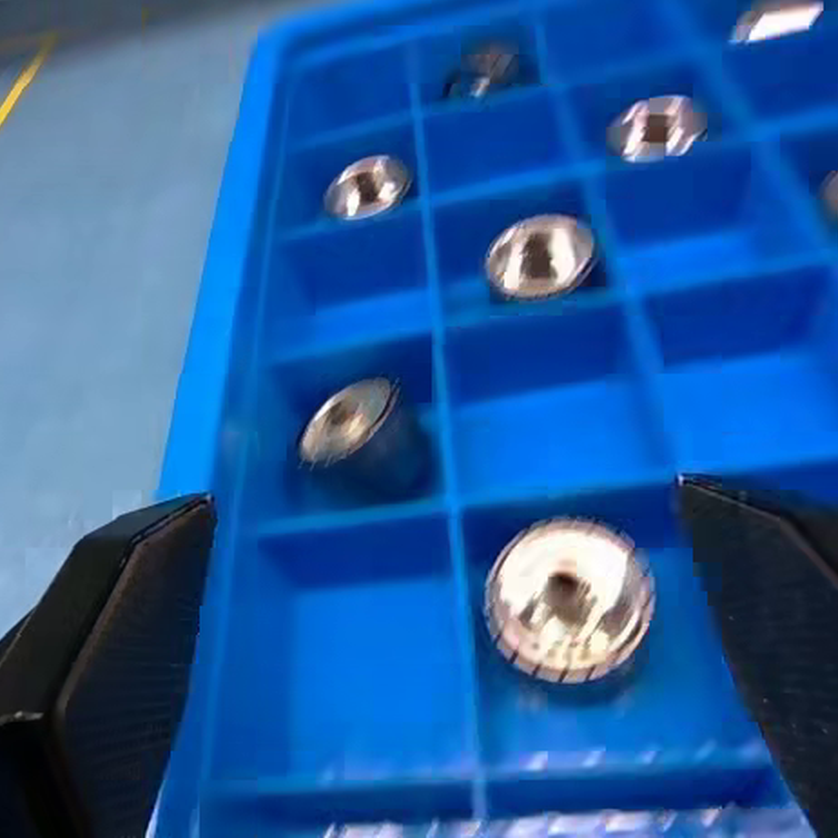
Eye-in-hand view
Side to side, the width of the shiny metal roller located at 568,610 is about 1.4 inches.
